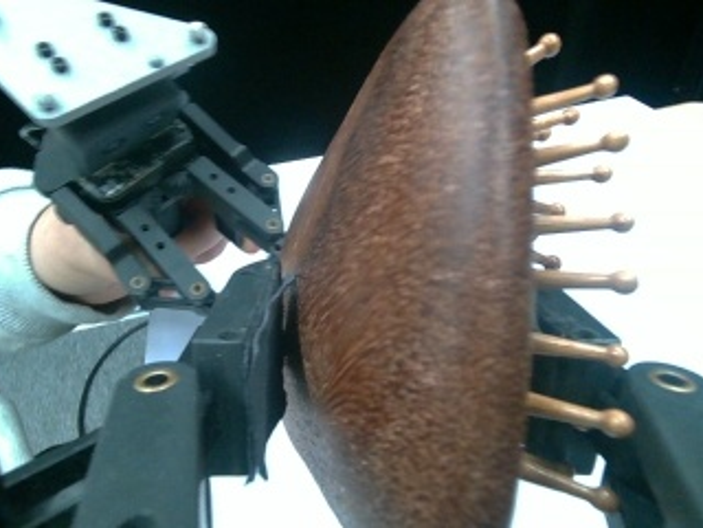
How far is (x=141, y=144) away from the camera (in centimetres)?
19.2

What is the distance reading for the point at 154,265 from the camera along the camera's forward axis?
0.184 metres

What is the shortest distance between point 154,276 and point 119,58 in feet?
0.256

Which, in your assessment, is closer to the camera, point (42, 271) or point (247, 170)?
point (247, 170)

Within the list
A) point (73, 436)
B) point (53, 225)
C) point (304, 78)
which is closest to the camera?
point (53, 225)

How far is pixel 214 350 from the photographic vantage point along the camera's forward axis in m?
0.072

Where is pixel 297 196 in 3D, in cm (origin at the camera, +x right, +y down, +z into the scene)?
(-4.7, -5.8, 41.4)

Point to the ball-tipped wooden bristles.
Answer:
[581, 221]

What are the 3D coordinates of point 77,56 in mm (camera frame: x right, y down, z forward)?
(-90, -68, 153)

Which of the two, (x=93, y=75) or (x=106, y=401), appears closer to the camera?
(x=93, y=75)

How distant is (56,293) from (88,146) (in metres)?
0.128

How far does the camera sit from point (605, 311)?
0.969 ft

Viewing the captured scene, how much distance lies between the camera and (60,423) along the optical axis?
1194 millimetres

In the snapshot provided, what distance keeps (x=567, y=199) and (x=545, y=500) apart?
24.8 cm

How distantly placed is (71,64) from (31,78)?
0.041ft

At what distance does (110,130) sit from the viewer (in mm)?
173

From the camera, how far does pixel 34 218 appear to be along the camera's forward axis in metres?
0.252

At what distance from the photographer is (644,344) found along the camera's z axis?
0.903 feet
